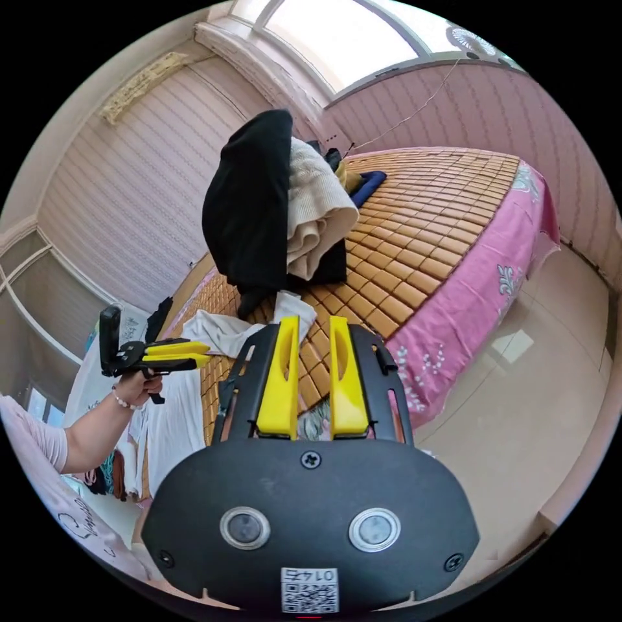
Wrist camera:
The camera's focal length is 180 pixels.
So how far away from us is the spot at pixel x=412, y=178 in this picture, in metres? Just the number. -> 0.314
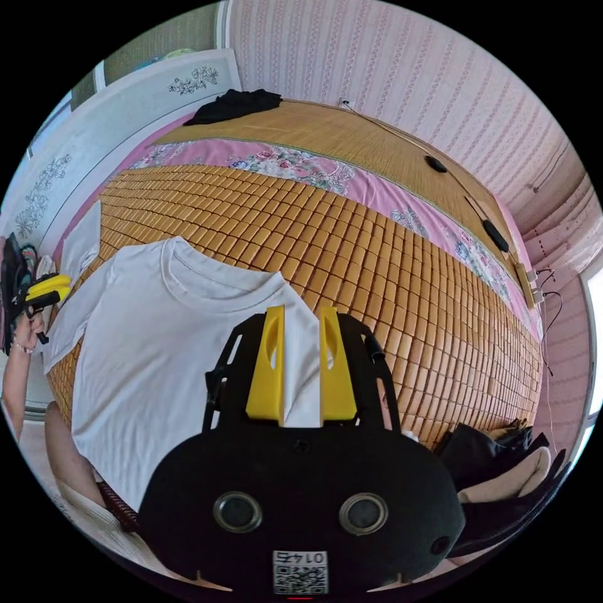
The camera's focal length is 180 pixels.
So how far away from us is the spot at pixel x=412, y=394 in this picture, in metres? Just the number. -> 0.218
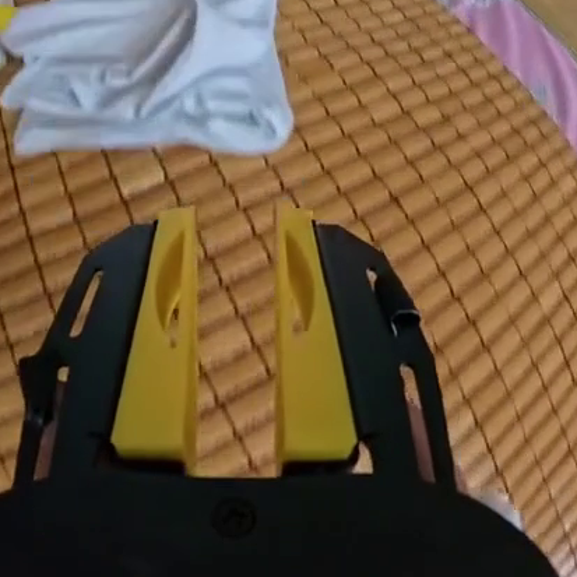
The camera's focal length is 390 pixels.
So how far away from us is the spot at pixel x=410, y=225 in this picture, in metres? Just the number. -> 0.312
